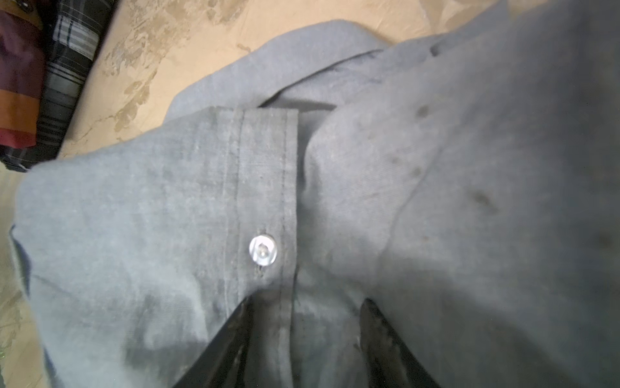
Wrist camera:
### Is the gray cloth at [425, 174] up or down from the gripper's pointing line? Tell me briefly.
Move the gripper up.

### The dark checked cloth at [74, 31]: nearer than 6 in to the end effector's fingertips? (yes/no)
no

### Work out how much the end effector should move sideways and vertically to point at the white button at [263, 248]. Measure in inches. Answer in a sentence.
In the plane normal to the approach direction, the tool must move to align with the white button at [263, 248] by 0.7 in left and 1.0 in up.

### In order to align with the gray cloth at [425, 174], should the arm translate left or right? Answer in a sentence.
With the gripper as reference, the gray cloth at [425, 174] sits to the right.

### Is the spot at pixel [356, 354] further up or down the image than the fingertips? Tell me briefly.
In the image, the spot at pixel [356, 354] appears further down.

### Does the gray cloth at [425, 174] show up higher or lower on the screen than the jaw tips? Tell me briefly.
In the 2D image, the gray cloth at [425, 174] appears higher than the jaw tips.

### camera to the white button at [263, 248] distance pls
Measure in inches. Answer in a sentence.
The distance from the camera to the white button at [263, 248] is 3.7 in.

